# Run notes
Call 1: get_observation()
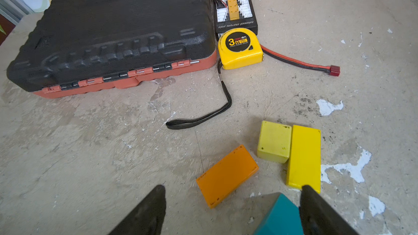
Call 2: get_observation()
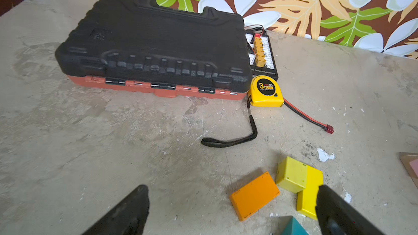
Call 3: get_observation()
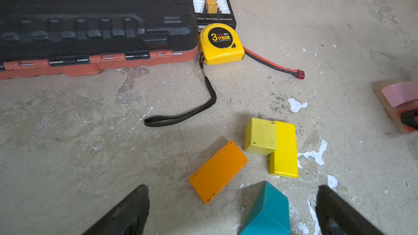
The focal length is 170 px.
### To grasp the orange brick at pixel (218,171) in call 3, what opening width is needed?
2.9 cm.

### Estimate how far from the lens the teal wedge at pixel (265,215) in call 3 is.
15.1 cm.

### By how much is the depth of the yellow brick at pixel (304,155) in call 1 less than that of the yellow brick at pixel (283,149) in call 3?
2.8 cm.

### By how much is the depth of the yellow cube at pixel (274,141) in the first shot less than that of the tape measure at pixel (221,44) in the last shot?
7.0 cm.

